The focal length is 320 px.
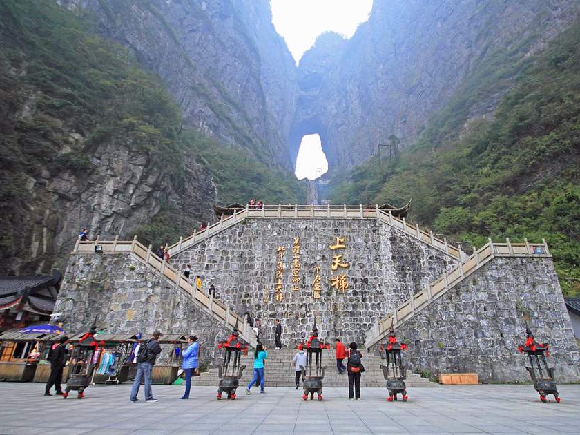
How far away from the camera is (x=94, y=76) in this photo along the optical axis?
2971 cm

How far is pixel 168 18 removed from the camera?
2496 inches

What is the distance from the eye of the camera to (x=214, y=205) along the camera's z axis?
2302cm

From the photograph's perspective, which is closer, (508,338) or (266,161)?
(508,338)

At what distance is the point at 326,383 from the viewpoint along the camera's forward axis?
11.3 meters

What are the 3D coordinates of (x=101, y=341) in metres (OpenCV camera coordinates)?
(-5.66, 3.72, 9.75)

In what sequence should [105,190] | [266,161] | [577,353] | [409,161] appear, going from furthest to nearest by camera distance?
1. [266,161]
2. [409,161]
3. [105,190]
4. [577,353]

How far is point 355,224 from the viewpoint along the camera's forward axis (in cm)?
2010

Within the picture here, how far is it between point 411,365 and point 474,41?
6799 cm

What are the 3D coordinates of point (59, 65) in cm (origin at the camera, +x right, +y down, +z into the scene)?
(-1960, -1293, 2767)

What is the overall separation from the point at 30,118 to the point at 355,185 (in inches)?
1569

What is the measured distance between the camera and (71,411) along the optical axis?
6.03 metres

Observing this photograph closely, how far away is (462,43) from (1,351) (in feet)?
260

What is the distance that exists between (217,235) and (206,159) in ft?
88.9

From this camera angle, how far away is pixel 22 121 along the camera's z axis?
74.6 ft

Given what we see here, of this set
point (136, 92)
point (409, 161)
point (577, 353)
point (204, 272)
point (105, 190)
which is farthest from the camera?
point (409, 161)

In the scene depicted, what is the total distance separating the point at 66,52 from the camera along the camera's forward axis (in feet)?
95.5

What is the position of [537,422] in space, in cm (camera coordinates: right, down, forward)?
(408, 338, 523)

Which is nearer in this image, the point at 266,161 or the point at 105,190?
the point at 105,190

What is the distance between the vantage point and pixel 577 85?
1036 inches

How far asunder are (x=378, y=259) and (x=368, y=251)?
0.74 meters

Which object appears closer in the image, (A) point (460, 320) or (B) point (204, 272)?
(A) point (460, 320)

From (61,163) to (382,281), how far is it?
2402cm
